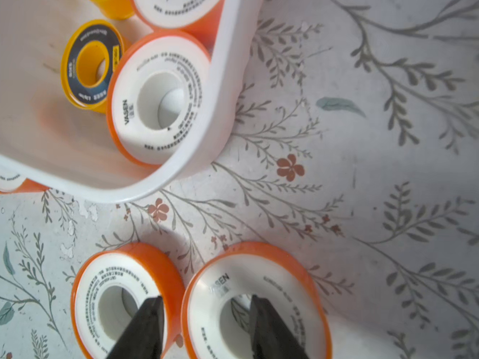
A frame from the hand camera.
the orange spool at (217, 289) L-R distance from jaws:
Right by 0.5 centimeters
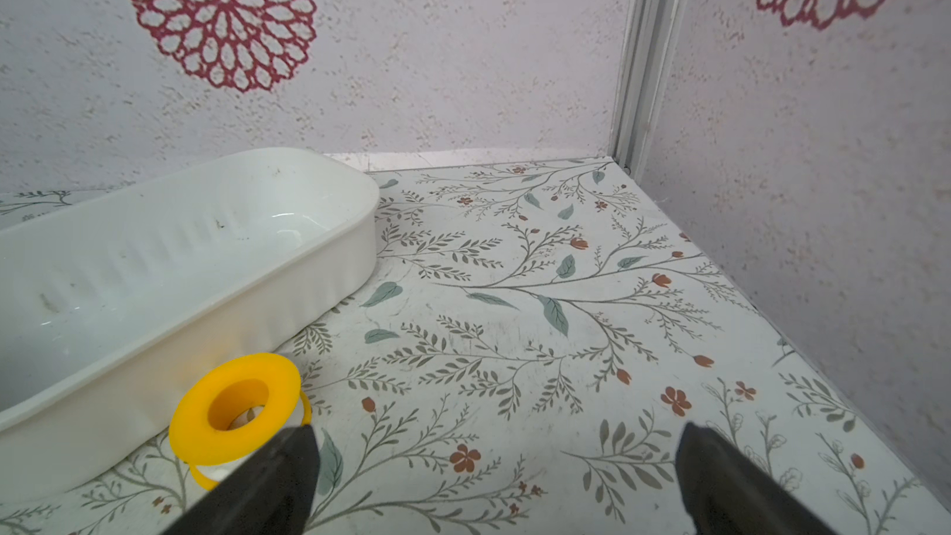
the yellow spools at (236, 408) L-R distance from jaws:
Left by 14.3 centimeters
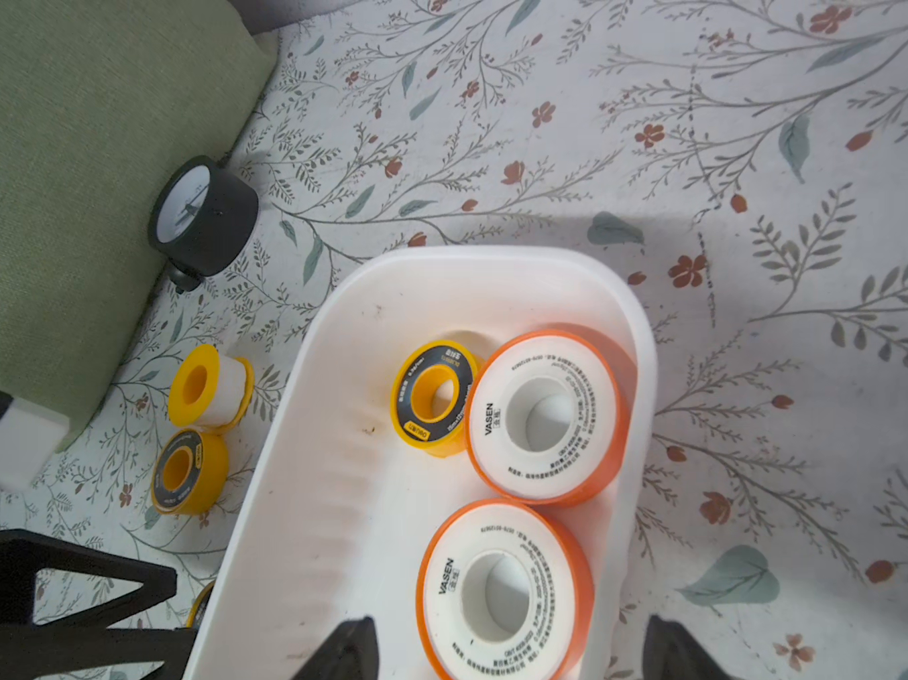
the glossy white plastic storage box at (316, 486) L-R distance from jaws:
Left by 9.6 centimeters
